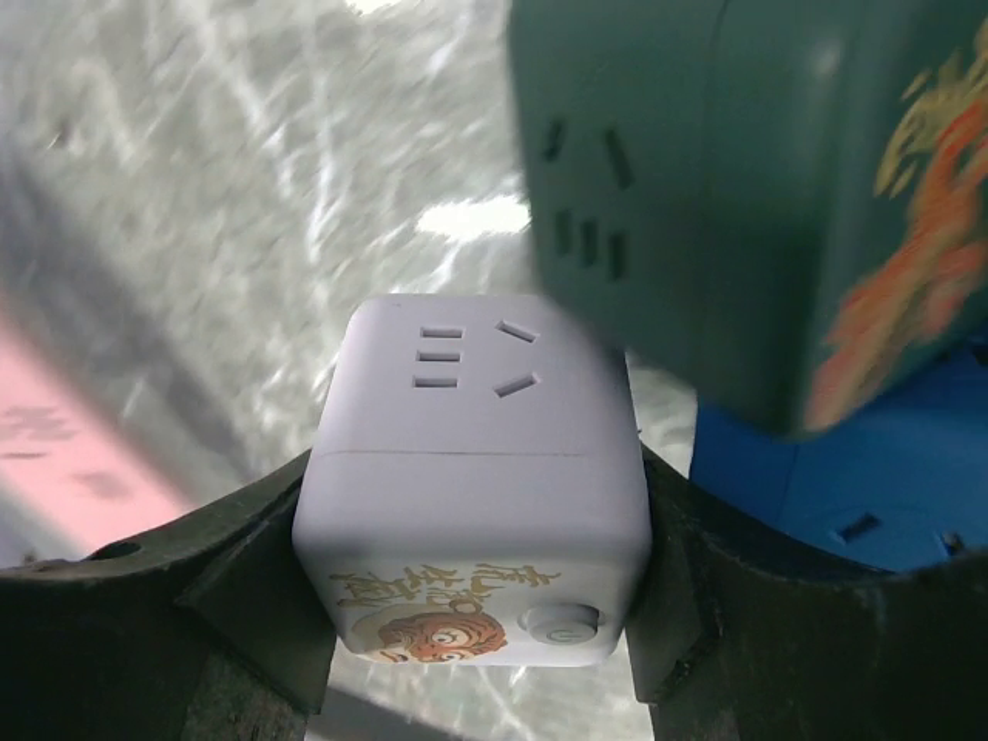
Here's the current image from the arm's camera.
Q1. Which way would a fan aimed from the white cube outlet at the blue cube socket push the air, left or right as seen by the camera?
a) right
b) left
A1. a)

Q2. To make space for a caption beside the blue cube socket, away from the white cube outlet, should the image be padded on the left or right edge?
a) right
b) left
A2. a)

